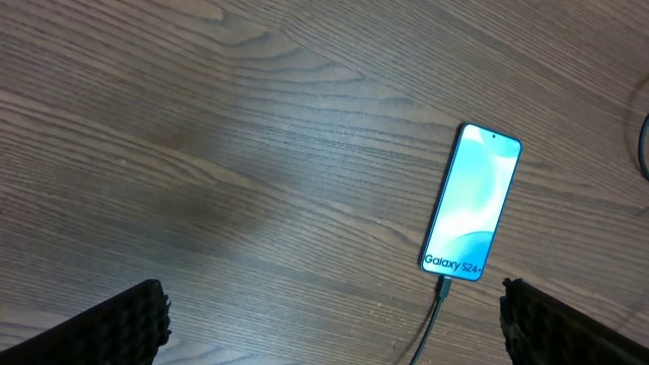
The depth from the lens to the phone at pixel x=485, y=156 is 13.2 in.
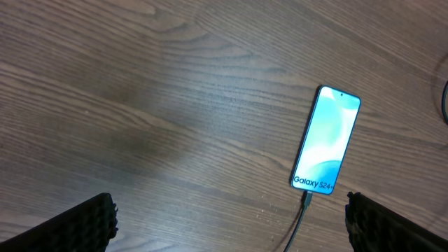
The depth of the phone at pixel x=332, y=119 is 13.3 in.
